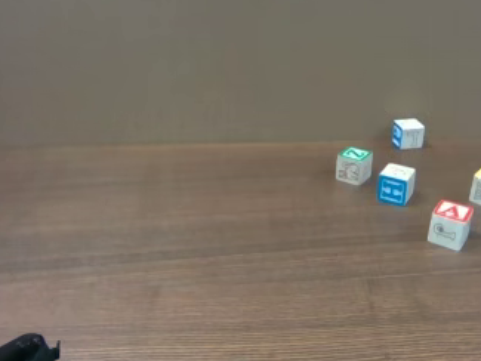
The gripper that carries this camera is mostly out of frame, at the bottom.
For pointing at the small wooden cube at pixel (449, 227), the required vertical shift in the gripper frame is down.
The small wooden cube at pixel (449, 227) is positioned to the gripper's right.
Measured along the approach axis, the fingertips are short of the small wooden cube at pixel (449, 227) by 11.6 inches.
